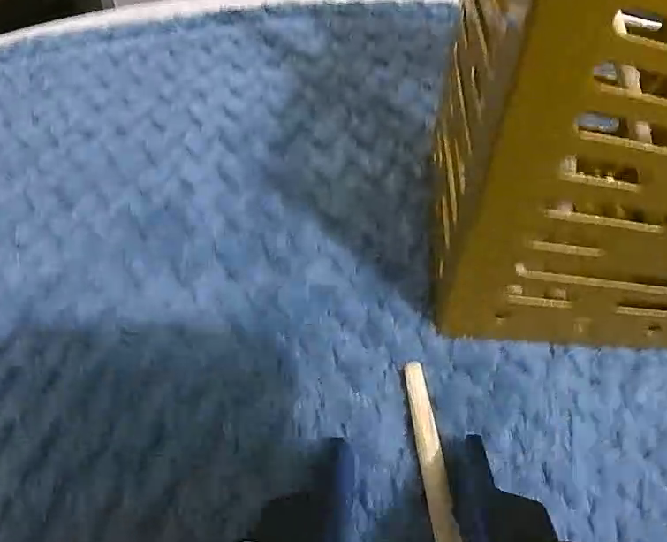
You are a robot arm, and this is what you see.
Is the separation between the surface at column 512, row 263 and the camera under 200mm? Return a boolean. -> True
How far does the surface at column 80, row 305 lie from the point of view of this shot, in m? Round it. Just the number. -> 0.15
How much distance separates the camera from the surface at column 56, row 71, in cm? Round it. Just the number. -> 22
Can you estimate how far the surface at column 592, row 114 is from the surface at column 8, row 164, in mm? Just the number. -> 203
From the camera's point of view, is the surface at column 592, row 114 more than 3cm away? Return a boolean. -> True
